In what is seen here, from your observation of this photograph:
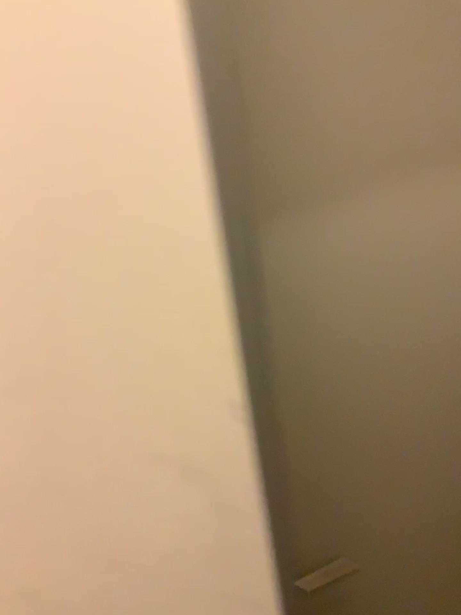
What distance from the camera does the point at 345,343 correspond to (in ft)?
2.66

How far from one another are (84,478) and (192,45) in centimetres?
42

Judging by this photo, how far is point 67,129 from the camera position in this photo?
0.42 m

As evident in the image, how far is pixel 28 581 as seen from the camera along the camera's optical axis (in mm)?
531

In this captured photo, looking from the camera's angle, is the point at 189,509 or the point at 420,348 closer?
the point at 189,509

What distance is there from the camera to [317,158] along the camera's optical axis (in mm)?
695

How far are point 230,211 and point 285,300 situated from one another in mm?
192

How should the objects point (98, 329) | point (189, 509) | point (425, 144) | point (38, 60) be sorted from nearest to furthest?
1. point (38, 60)
2. point (98, 329)
3. point (189, 509)
4. point (425, 144)

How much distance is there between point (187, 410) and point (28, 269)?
215 mm

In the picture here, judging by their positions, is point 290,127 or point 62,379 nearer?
point 62,379

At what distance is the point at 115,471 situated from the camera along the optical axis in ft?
1.76

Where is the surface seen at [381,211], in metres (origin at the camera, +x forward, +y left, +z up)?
(0.75, -0.22, 0.13)

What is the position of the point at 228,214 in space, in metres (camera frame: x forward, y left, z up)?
(0.65, 0.00, 0.11)

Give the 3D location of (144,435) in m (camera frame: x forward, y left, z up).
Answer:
(0.54, 0.09, -0.14)

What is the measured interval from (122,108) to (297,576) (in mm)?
803

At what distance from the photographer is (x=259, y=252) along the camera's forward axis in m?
0.77

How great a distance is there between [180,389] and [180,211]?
18cm

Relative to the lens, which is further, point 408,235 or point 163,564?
point 408,235

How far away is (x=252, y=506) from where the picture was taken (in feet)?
1.94

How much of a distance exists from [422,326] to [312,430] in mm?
250

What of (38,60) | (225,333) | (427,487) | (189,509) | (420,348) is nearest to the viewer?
(38,60)

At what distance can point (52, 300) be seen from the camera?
464 mm

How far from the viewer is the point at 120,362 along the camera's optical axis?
50cm
